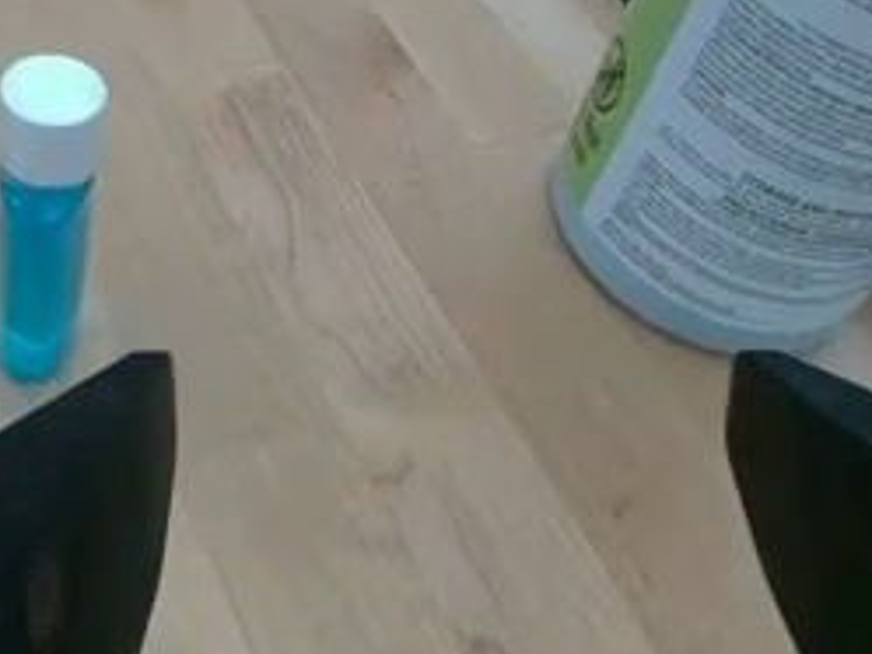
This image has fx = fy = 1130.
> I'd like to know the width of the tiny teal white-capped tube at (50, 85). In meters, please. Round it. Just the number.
0.02
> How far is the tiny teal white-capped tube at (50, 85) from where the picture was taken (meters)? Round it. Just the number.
0.24
